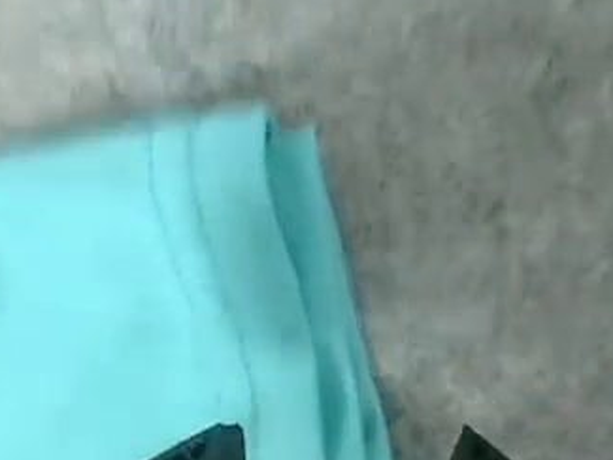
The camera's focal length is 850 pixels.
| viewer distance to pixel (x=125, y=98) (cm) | 14.6 |
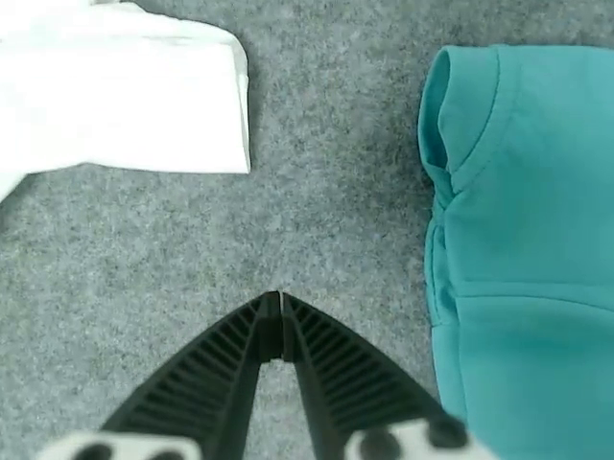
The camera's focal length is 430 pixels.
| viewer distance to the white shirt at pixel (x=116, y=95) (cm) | 20.7 |
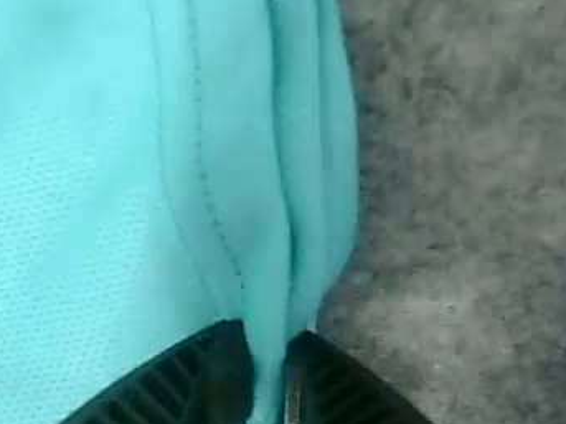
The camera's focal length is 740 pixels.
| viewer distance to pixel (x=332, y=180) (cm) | 11.9 |
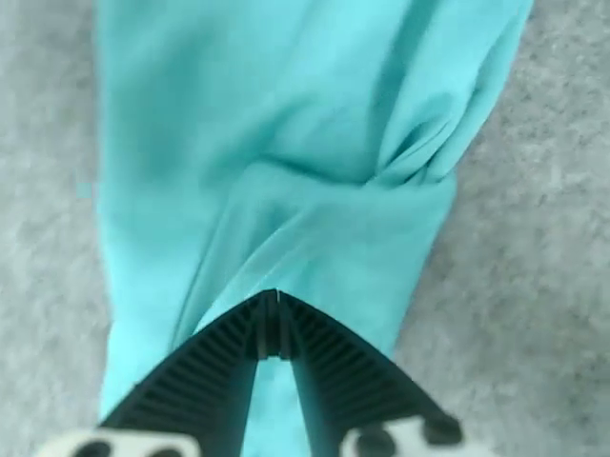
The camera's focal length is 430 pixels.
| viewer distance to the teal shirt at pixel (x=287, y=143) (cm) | 14.5 |
